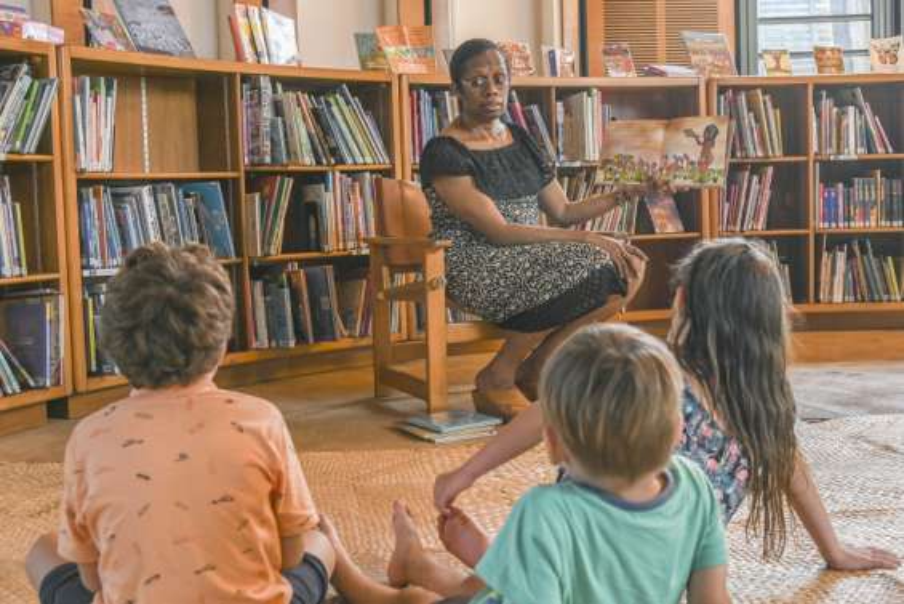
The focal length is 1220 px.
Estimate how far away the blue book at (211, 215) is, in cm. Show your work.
Opposite edges: (196, 181), (234, 257)
Actual size: about 30.6 cm
Apparent size = sqrt((234 - 196)^2 + (257 - 181)^2) = 85 px
Depth = focal length * actual size / apparent size = 1220 * 30.6 / 85 = 439.2 cm
